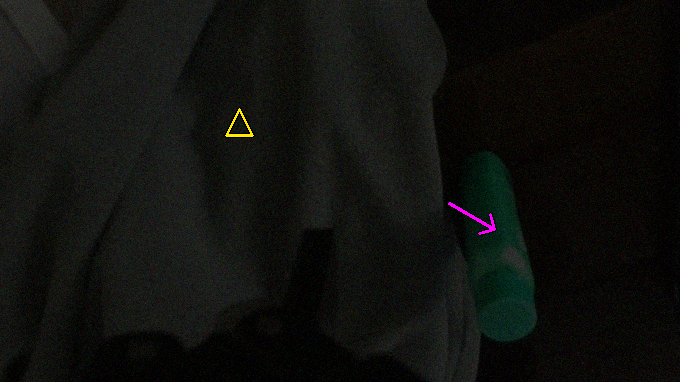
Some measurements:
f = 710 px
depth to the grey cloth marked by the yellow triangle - 32 centimetres
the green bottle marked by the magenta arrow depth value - 29 centimetres
